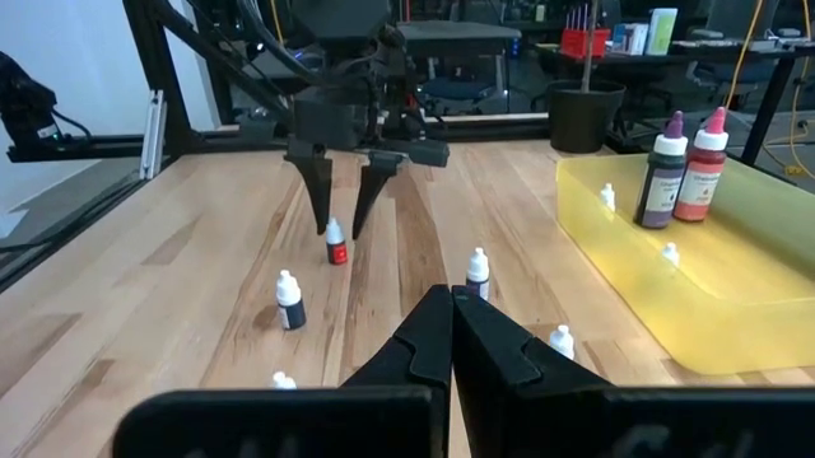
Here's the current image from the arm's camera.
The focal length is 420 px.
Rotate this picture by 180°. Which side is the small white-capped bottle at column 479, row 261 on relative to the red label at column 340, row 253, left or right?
Left

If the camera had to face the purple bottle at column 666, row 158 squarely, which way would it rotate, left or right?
Right

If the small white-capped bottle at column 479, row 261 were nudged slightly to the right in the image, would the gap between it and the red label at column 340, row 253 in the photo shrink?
No

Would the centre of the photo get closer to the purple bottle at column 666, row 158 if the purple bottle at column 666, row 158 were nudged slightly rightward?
No

